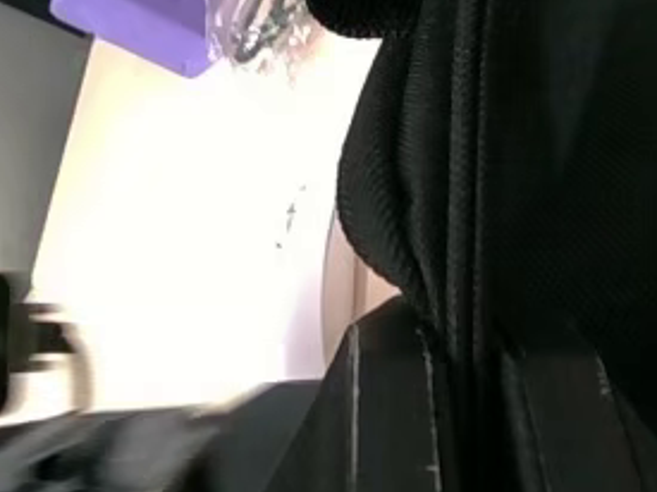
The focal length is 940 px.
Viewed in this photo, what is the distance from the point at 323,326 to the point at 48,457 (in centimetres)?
15.6

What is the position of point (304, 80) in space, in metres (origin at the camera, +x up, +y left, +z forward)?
(0.078, 0.012, 0.439)

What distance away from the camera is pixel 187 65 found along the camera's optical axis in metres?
0.552

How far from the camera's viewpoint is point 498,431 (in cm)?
7.6

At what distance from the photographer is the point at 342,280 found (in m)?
0.347

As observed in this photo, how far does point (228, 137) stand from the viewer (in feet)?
1.602

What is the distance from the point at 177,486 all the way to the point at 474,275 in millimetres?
120

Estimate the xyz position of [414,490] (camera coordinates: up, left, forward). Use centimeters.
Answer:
(-1.7, -0.6, 6.6)

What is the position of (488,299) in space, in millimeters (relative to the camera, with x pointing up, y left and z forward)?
(-5, -14, 82)

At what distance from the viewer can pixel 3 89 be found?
2.732ft

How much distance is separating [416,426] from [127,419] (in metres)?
0.139

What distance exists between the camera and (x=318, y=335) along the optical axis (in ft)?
1.132

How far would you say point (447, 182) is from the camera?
89mm

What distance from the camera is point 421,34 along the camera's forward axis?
0.096 m

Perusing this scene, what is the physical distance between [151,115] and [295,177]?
0.747 ft

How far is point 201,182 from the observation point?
1.637 ft
